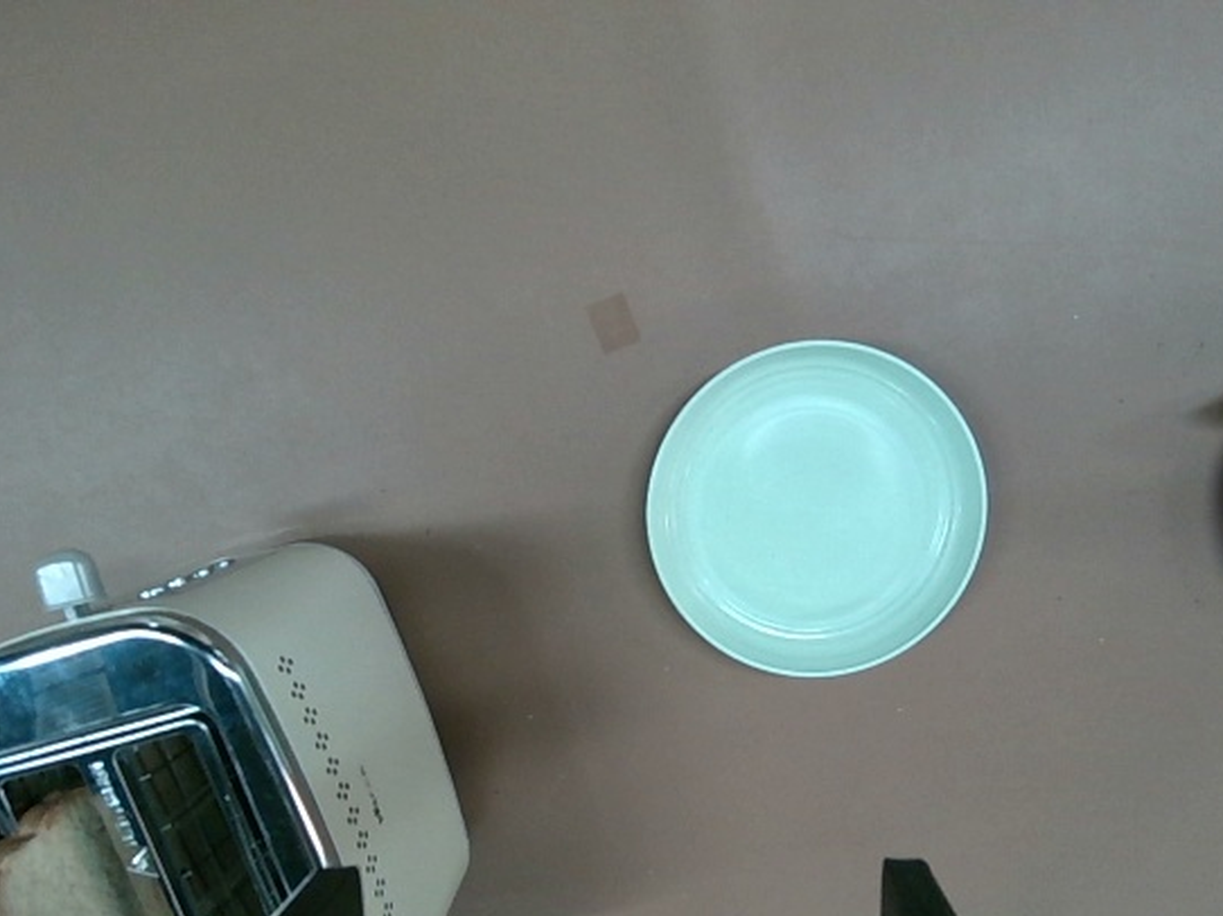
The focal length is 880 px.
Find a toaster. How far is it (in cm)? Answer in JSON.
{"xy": [238, 709], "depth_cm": 36.7}
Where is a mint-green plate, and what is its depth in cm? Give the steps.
Pixel: (820, 486)
Edge pixels: (648, 508), (984, 508)
Apparent span = 984 − 648 = 336 px
True span ≈ 19.9 cm
Depth = focal length × true span ÷ apparent span = 880 × 19.9 ÷ 336 = 52.1 cm
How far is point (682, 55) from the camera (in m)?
0.49
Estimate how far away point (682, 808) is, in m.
0.57
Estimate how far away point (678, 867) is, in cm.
58.2
